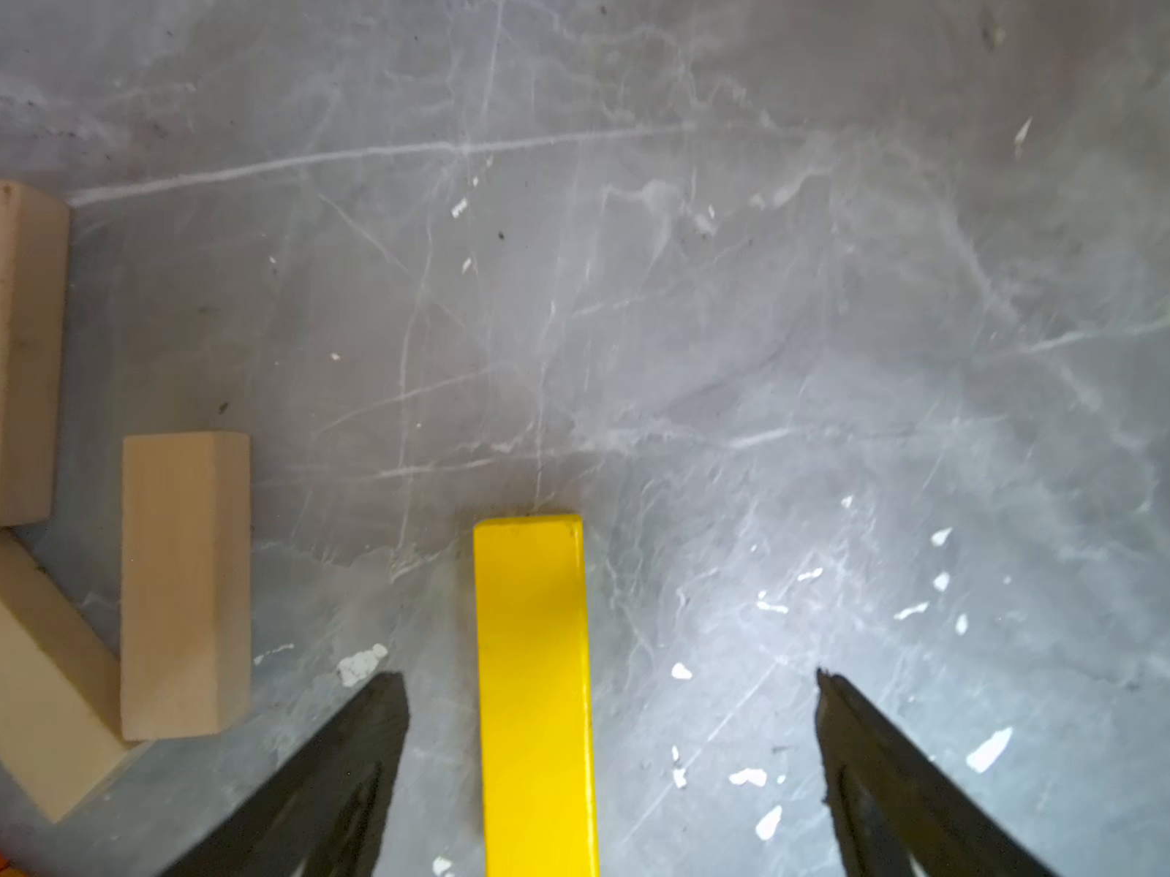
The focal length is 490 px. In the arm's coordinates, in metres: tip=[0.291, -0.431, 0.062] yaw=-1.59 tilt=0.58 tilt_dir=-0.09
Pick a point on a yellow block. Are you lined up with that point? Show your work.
Yellow block: at (529, 552)
Where the gripper would land: (593, 638)
Offset right in the picture ~ -0.017 m
Offset up in the picture ~ 0.023 m
Picture right, in the arm's axes = (cos(yaw), sin(yaw)) = (cos(-1.59), sin(-1.59)) = (-0.019, -1.000)
Picture up, in the arm's axes = (-sin(yaw), cos(yaw)) = (1.000, -0.019)
Move = offset right * picture right + offset up * picture up = -0.017 * (-0.019, -1.000) + 0.023 * (1.000, -0.019) = (0.023, 0.017) m
Goal = tip + move = (0.291, -0.431) + (0.023, 0.017) = (0.314, -0.414) m
Length of the move = sqrt(0.023**2 + 0.017**2) = 0.029 m
Lined up (within 0.02 m)? 0.029 >= 0.02, so no
